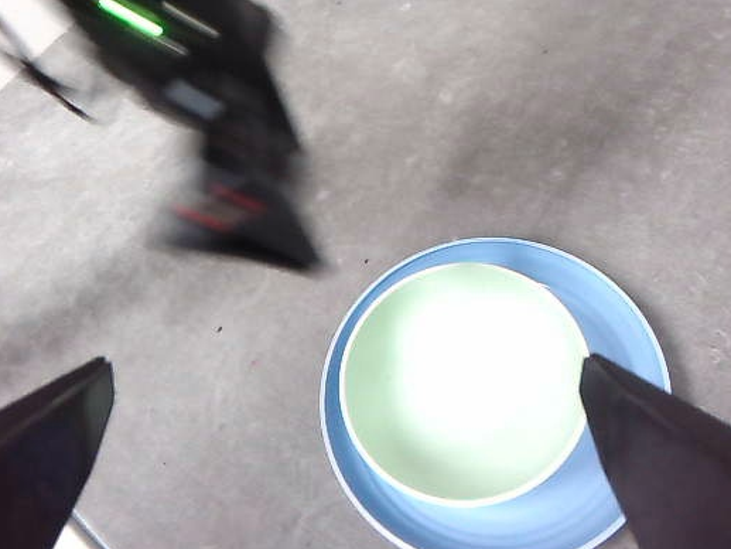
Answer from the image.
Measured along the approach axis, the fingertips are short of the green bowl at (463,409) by 7.9 inches.
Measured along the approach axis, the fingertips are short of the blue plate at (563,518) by 6.1 inches.
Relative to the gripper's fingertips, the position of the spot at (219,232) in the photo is higher.
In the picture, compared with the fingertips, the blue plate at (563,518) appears lower.
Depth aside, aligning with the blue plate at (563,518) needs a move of 4.5 inches right and 7.7 inches down.
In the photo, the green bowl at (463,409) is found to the right of the gripper.
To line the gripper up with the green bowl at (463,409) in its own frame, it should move 2.6 inches right and 6.4 inches down.
